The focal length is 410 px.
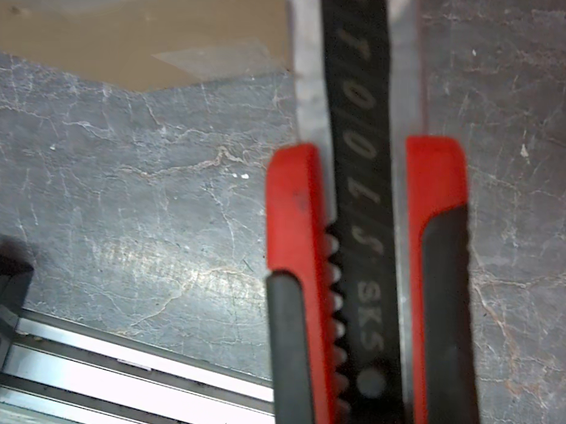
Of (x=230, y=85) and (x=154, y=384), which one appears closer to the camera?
(x=230, y=85)

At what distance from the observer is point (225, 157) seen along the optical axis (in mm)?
263

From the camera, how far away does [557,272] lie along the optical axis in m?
0.231

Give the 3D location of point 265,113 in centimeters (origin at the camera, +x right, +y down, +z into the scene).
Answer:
(-0.7, -5.3, 25.6)

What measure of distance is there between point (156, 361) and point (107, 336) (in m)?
0.033

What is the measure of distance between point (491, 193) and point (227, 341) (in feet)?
0.626

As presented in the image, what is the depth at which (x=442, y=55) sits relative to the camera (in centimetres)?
23.3

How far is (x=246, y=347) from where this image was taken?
27.5 centimetres

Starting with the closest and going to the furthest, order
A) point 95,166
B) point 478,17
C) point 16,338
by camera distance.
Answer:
point 478,17, point 95,166, point 16,338

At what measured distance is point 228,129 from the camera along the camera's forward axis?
0.261m

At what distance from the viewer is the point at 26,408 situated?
30.6 centimetres

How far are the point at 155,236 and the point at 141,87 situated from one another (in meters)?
0.080

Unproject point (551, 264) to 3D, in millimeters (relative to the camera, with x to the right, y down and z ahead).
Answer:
(172, 31, 231)

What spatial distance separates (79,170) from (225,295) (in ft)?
0.350

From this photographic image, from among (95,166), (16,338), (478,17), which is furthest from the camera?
(16,338)

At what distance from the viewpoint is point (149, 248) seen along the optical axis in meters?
0.278

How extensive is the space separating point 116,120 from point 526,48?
0.790 feet

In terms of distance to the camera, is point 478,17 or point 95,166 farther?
point 95,166

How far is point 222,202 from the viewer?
0.875ft

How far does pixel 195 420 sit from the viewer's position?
28.8 cm

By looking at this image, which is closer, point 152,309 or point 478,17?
point 478,17

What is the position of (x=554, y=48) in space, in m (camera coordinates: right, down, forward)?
(0.157, -0.091, 0.219)

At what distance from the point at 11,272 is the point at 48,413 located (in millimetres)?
93
